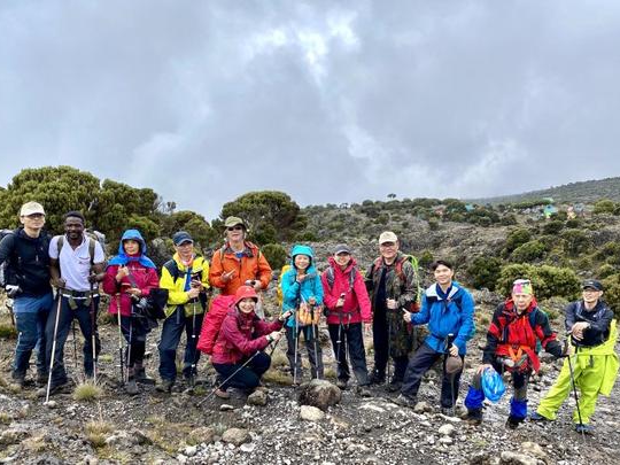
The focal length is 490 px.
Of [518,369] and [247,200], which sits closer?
[518,369]

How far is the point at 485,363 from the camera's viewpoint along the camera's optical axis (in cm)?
631

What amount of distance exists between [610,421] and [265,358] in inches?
212

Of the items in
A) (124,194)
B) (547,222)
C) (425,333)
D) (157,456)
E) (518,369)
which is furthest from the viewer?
(547,222)

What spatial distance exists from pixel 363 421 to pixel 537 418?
8.75 feet

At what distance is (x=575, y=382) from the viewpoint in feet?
21.5

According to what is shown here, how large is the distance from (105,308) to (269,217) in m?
19.9

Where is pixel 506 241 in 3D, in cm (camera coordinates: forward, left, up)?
(3411, -1393, -66)

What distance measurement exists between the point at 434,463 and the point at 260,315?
2920 mm

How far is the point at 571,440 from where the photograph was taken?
20.6ft

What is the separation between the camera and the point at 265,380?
7.56 metres

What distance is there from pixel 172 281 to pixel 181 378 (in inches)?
68.9

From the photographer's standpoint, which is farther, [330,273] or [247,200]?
[247,200]

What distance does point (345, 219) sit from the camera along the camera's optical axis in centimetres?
5294

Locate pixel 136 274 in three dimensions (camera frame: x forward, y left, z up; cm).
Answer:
(692, 246, -60)

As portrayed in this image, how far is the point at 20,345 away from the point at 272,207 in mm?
25673

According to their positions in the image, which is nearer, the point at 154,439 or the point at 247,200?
the point at 154,439

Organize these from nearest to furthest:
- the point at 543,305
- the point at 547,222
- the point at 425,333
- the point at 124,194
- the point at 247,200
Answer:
the point at 425,333 < the point at 543,305 < the point at 124,194 < the point at 247,200 < the point at 547,222

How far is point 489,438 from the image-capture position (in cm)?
582

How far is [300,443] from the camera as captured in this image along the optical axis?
5.49 m

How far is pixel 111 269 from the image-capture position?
6784 mm

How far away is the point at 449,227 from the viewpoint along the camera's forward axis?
146 feet

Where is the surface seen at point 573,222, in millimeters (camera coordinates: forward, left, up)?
(35726, -19576, 760)
